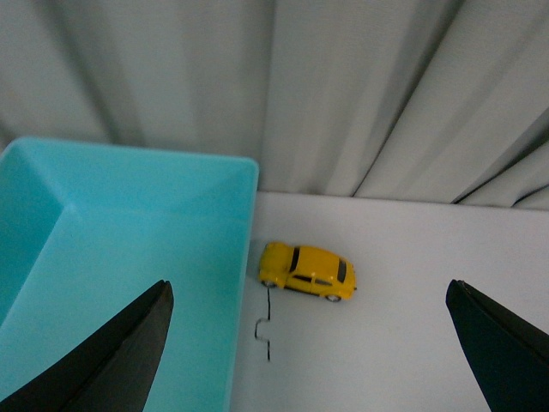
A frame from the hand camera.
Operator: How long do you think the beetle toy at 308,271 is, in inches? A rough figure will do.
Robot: around 4 in
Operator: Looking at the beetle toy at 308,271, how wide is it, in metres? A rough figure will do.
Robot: 0.05 m, roughly.
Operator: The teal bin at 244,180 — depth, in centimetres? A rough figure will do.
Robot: Roughly 35 cm.
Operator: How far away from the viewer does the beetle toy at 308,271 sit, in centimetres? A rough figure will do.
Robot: Approximately 34 cm.
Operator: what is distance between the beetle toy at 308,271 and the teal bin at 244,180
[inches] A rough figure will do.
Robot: Approximately 4 in.
